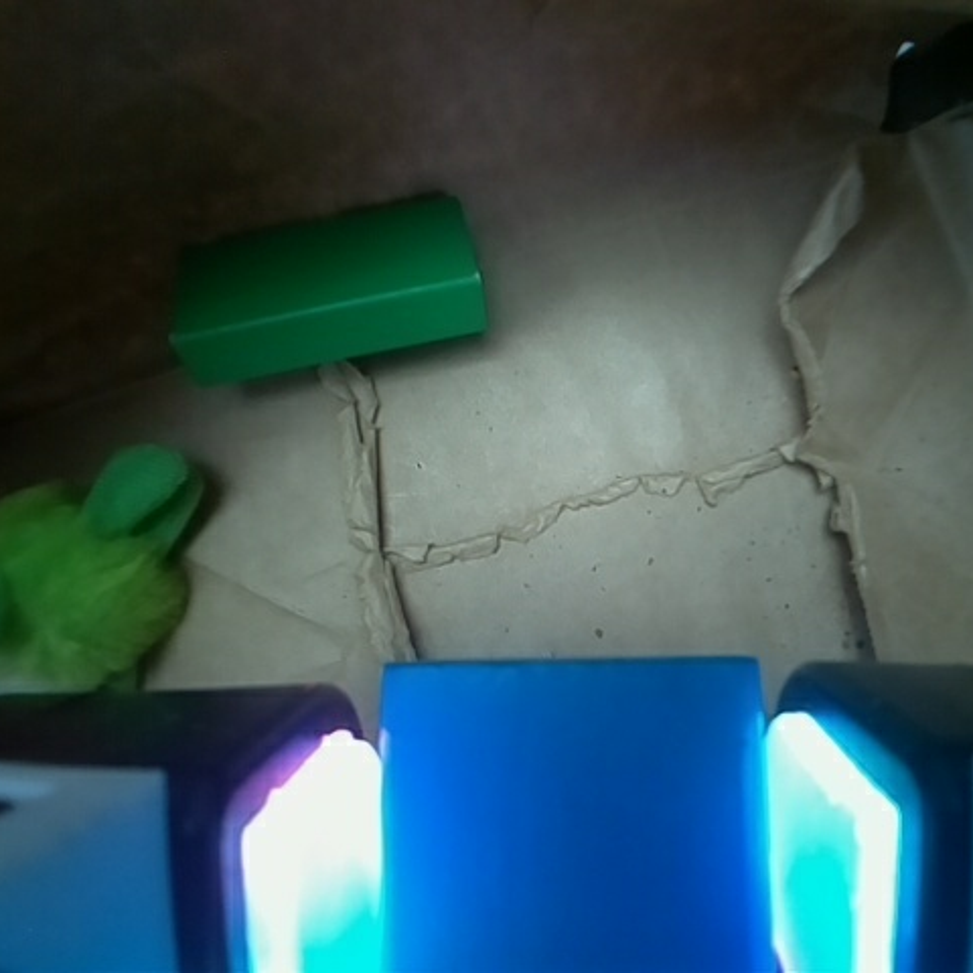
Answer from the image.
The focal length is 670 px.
> I want a half-size crop that includes the yellow-green plush toy. Which half do I discard, left or right?
right
> If the dark green block at (331, 286) were exchanged with the yellow-green plush toy, would the dark green block at (331, 286) have to travel leftward in the camera's view?
yes
> Which way should the dark green block at (331, 286) slide to get farther from the centre of the photo, left or right?
left
